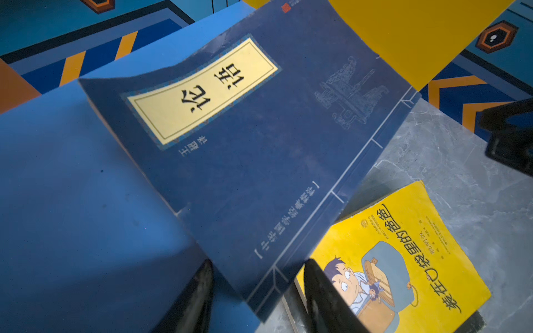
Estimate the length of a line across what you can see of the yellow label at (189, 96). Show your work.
True size ≈ 9.0 cm
Edges: (144, 121), (266, 56)
Apparent size = sqrt((266 - 144)^2 + (121 - 56)^2) = 138 px
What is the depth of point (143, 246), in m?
0.10
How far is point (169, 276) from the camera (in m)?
0.10
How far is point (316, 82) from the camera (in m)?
0.13
